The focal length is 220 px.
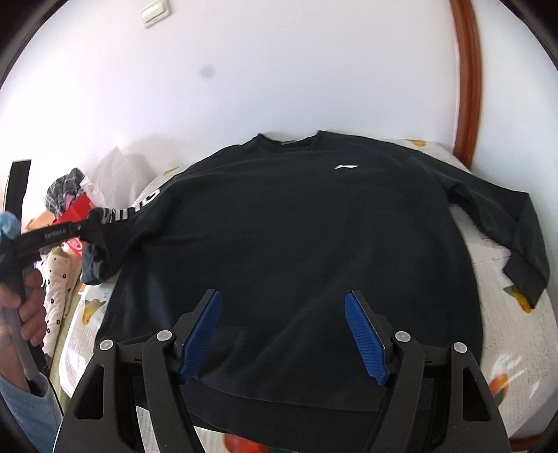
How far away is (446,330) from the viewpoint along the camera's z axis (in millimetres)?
155

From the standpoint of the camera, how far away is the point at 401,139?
48.4 centimetres

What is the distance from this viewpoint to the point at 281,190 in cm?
37.2

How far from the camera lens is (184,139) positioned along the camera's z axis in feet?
1.771

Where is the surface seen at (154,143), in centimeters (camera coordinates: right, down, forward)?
(-40.5, -29.5, 54.3)

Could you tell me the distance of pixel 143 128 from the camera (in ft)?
1.646

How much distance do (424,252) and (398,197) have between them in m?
0.114

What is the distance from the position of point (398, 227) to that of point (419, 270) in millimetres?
75

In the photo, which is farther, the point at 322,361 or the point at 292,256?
the point at 292,256

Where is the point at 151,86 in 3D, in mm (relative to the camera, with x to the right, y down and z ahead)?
(-371, -427, 409)

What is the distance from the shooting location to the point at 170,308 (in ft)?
0.791

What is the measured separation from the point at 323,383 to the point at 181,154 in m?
0.663

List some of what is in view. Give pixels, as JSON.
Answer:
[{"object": "white switch plate", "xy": [155, 12]}]

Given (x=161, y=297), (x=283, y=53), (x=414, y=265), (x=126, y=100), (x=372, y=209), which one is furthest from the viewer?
(x=126, y=100)

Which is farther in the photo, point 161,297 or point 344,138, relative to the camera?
point 344,138

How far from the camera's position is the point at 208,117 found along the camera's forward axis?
0.493m

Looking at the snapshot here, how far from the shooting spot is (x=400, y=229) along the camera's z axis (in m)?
0.258

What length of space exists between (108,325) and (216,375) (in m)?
0.224
